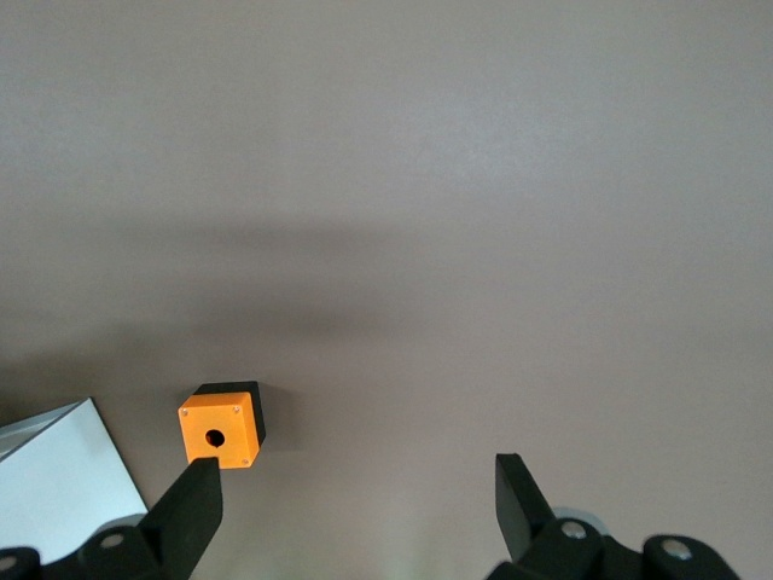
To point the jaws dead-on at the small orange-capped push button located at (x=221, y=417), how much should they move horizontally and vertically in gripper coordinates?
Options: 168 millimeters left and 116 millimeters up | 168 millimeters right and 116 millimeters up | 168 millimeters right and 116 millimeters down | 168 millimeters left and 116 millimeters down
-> 168 millimeters left and 116 millimeters down
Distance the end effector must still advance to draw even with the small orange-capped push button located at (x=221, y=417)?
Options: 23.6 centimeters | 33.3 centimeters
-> 33.3 centimeters
